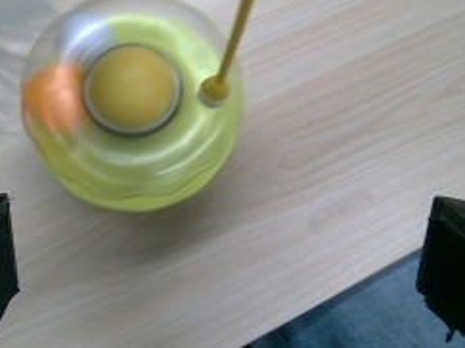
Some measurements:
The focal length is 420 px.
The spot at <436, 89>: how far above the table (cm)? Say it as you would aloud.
Zero centimetres
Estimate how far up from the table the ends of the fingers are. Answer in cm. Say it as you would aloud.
Ten centimetres
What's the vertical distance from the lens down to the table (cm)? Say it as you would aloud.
Twenty-one centimetres
